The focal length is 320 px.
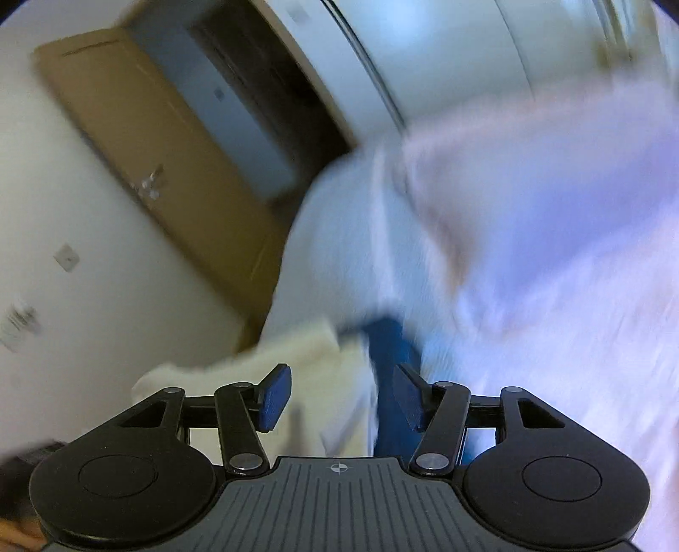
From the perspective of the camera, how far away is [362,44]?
129.1 centimetres

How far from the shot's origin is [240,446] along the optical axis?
0.062 meters

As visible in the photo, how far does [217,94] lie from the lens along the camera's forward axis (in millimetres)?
2201

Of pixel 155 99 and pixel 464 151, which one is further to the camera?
pixel 155 99

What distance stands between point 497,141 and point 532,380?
443 mm

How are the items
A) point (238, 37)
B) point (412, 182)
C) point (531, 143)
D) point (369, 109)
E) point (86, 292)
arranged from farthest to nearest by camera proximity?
point (238, 37) → point (369, 109) → point (86, 292) → point (412, 182) → point (531, 143)

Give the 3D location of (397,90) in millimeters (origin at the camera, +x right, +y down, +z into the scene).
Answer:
(311, -1134, 1473)

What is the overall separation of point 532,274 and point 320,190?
0.758 metres

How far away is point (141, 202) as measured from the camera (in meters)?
1.223

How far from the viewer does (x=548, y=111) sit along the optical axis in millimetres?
502

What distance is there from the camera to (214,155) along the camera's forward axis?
64.71 inches

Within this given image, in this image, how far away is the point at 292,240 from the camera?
2.711 ft

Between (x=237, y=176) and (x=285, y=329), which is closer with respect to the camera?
(x=285, y=329)

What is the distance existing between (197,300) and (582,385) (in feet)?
4.901

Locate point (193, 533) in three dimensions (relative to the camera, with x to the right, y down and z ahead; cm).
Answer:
(-2.4, 3.9, 3.6)

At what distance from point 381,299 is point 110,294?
110.4cm

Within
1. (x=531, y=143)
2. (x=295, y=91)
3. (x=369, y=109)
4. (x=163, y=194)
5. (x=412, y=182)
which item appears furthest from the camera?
(x=295, y=91)

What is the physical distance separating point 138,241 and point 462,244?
1319 millimetres

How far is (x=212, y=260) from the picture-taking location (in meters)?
1.467

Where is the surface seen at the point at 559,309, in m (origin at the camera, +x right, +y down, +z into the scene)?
(0.289, 0.020, 0.344)

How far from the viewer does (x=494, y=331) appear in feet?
1.221

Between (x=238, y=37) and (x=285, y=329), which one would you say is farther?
(x=238, y=37)

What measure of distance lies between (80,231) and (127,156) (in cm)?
43.1
